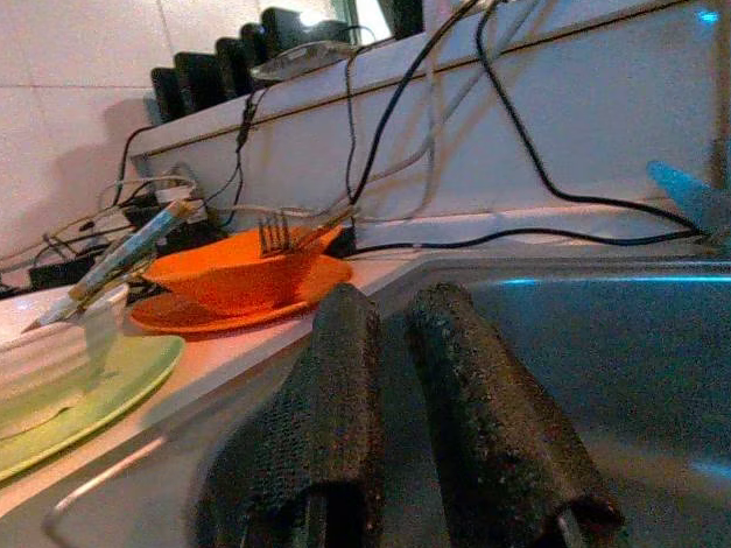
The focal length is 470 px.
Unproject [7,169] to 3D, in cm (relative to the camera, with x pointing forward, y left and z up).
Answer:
(73.1, 56.3, 16.4)

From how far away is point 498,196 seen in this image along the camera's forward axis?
1.677 ft

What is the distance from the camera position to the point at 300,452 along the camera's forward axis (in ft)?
0.199

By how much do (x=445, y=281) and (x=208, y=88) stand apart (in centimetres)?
58.9

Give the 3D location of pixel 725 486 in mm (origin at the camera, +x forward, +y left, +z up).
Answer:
(364, -280, -165)

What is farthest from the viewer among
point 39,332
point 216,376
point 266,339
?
point 266,339

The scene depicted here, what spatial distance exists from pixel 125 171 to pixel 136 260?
0.708 metres

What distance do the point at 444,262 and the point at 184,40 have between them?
2.608ft

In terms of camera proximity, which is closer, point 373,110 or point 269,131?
point 373,110

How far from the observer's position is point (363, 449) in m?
0.061

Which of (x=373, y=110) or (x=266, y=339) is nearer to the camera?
(x=266, y=339)

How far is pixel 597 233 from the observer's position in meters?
0.448

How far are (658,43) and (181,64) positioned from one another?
0.693 meters

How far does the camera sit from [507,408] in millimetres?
64

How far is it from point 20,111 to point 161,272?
1.684ft

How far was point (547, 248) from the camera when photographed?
468 mm

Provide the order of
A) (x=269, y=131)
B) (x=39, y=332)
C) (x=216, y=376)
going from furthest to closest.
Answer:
(x=269, y=131) > (x=216, y=376) > (x=39, y=332)

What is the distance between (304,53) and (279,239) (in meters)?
0.236

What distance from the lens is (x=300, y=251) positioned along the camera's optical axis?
1.315ft

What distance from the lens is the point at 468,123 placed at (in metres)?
0.496

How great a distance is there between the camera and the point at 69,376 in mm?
280

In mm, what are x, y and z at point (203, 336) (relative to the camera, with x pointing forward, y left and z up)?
(413, 143, -55)

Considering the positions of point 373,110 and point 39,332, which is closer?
point 39,332
